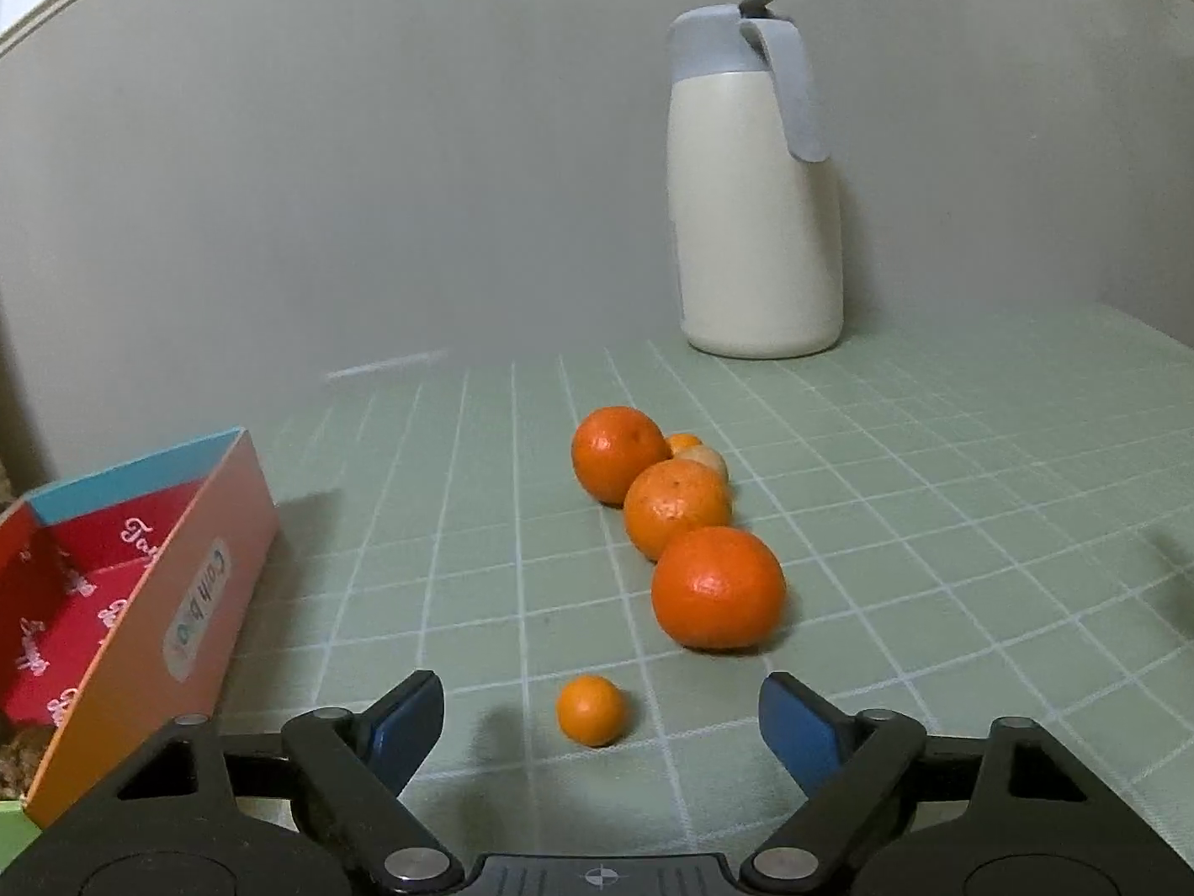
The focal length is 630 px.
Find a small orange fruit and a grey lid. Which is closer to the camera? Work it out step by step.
Small orange fruit: at (591, 709), depth ≈ 16.6 cm
Grey lid: at (709, 47), depth ≈ 34.1 cm
Comparison: 16.6 < 34.1
Answer: small orange fruit
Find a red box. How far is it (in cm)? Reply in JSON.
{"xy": [97, 590], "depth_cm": 27.5}
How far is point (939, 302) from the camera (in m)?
0.56
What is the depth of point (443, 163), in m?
0.47
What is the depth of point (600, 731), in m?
0.17
